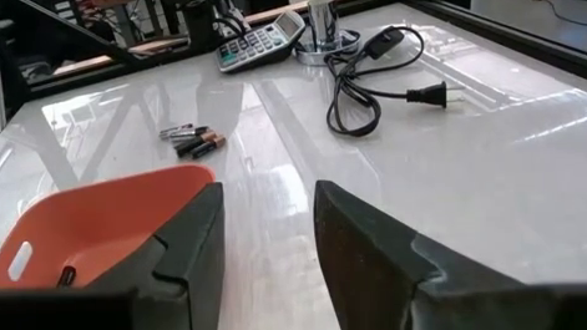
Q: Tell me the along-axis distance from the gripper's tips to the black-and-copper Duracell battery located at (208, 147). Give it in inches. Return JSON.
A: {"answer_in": 12.1}
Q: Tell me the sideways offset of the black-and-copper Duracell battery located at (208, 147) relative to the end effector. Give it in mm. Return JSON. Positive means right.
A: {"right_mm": -38}
